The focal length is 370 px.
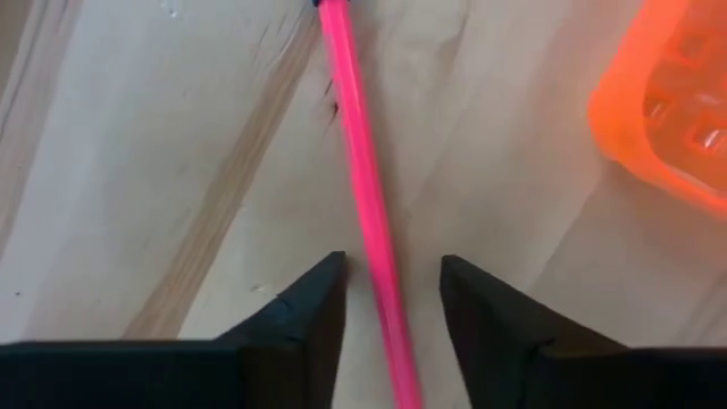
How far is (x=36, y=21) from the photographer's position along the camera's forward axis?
0.095 metres

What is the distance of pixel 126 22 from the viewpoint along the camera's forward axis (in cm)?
9.4

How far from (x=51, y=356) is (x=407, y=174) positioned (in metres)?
0.079

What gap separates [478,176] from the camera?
0.317 ft

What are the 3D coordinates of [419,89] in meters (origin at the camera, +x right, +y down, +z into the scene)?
(0.014, -0.030, 0.094)

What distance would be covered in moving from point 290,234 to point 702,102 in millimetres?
107

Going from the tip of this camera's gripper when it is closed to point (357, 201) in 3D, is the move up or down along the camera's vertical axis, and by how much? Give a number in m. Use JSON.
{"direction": "up", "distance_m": 0.021}

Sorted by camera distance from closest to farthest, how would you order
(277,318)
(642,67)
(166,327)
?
(277,318) → (642,67) → (166,327)

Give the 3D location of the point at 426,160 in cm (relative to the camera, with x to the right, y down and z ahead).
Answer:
(1.6, -1.2, 9.7)

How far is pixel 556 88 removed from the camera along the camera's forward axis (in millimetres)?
92

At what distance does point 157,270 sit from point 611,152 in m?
0.128

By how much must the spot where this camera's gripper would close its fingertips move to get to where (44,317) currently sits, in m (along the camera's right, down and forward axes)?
(-0.107, 0.014, 0.001)

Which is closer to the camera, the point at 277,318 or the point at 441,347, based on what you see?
the point at 277,318

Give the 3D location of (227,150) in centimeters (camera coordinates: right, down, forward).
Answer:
(-3.7, -1.5, 9.9)

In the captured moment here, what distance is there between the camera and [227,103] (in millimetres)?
96

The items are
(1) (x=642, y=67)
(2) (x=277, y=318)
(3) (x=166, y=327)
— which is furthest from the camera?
(3) (x=166, y=327)

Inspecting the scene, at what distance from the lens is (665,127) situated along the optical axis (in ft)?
0.293

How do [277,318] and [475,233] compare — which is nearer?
[277,318]

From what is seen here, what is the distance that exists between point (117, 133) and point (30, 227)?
0.040 metres

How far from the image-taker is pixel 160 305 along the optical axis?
0.108m

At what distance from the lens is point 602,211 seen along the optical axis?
97 mm

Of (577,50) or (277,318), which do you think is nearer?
(277,318)

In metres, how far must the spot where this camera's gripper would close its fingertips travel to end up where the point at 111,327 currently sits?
0.088

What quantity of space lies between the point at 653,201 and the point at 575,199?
0.067 ft

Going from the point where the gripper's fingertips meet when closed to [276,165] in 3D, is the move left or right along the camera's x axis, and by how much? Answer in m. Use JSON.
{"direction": "left", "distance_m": 0.034}

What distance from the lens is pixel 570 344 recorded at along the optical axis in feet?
0.188

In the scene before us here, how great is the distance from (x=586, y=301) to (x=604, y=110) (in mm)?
51
